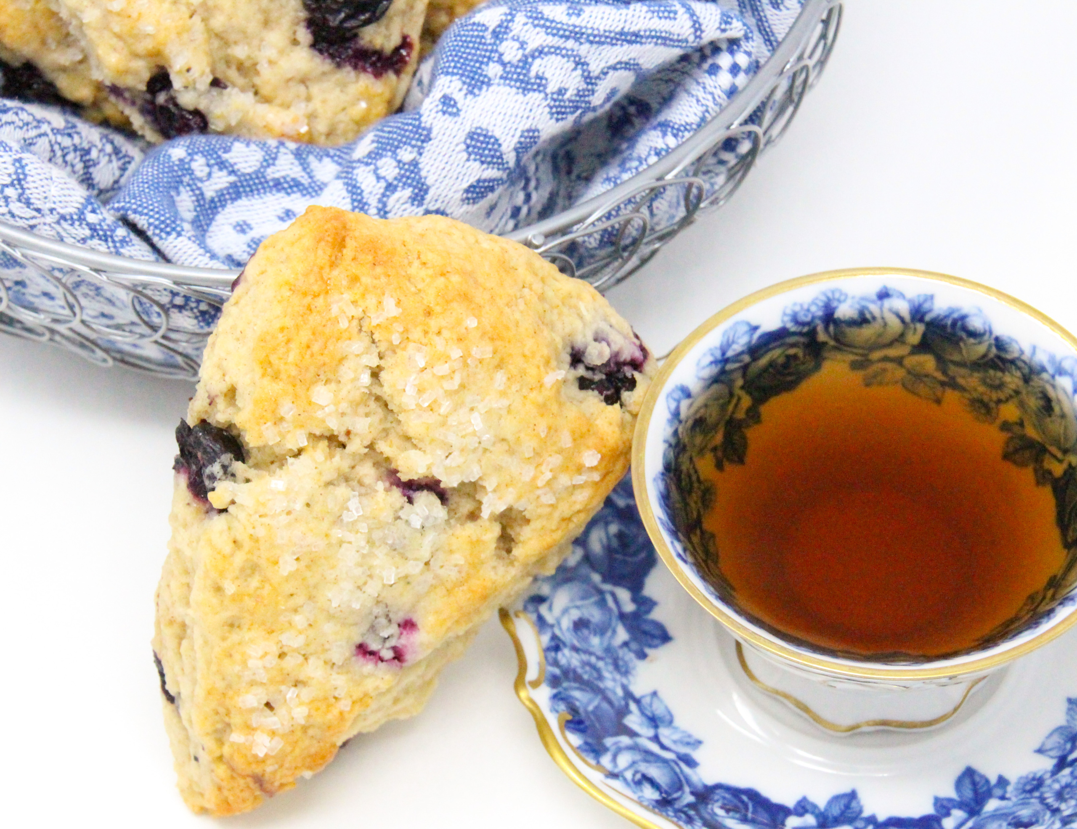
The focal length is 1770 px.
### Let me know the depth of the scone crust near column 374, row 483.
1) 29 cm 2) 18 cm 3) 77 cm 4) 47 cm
1) 29 cm

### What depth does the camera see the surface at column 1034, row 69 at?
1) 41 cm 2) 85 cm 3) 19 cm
1) 41 cm

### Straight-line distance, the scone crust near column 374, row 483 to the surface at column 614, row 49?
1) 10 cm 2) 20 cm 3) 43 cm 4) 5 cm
1) 10 cm

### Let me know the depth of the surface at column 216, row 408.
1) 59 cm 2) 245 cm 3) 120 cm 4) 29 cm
4) 29 cm

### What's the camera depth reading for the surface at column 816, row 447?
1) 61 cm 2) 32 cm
2) 32 cm

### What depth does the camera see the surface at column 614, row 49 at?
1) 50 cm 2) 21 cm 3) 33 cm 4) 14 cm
3) 33 cm

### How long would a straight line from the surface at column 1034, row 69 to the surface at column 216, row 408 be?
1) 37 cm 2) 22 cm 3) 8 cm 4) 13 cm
2) 22 cm

